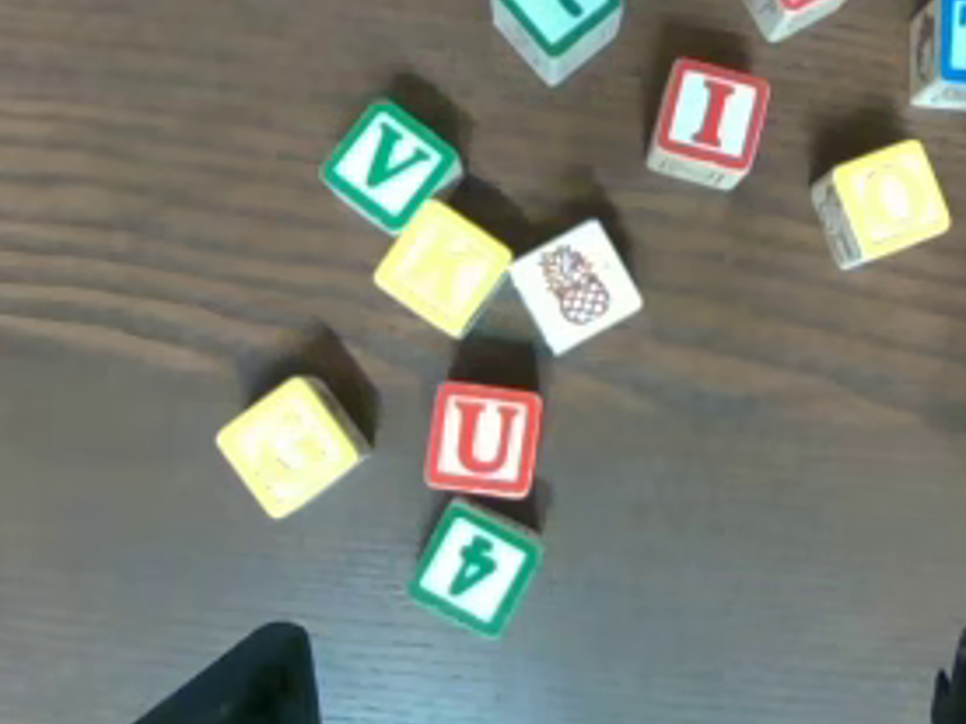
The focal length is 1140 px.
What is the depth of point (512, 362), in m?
0.362
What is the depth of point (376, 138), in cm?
33.5
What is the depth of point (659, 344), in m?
0.366
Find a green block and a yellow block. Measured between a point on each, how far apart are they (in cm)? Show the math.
Green block: at (481, 571), depth ~ 32.6 cm
Yellow block: at (295, 445), depth ~ 32.5 cm
Gap in the image plane ~ 6.4 cm
Depth gap = 32.6 - 32.5 = 0.1 cm
Straight-line distance = sqrt(gap in the image plane**2 + depth gap**2) = sqrt(6.4**2 + 0.1**2) = 6.4 cm
